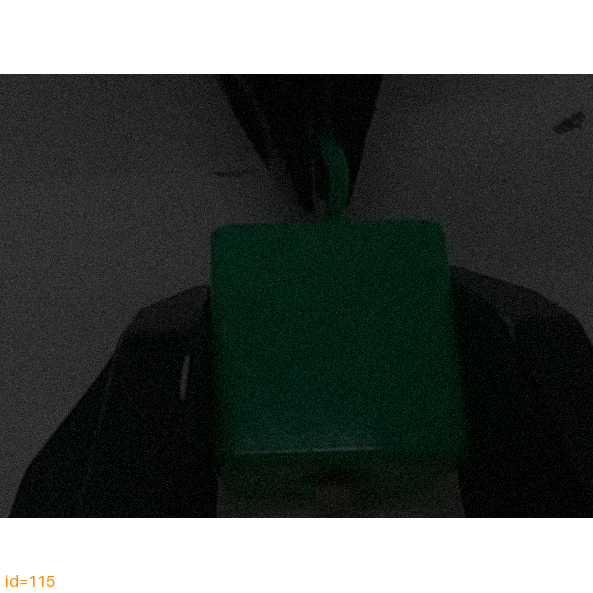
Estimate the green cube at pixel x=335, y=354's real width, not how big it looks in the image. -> About 1.0 inches.
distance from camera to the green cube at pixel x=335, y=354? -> About 3.3 inches.
